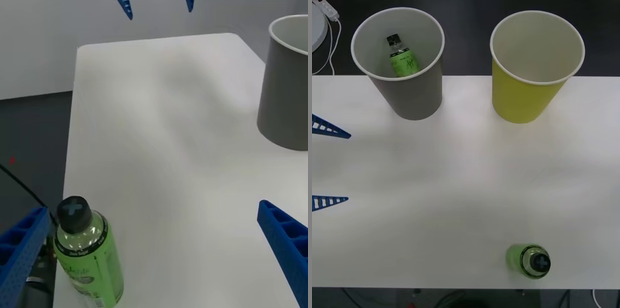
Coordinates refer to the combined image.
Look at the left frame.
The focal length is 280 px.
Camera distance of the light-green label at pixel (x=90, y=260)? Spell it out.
twenty-nine centimetres
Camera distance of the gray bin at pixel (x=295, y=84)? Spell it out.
fifty centimetres
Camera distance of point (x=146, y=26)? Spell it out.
one hundred seventy-eight centimetres
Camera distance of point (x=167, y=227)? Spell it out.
forty-nine centimetres
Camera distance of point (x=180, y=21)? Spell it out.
one hundred eighty centimetres
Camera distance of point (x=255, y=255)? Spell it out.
forty-six centimetres
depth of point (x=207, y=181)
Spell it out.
fifty-six centimetres
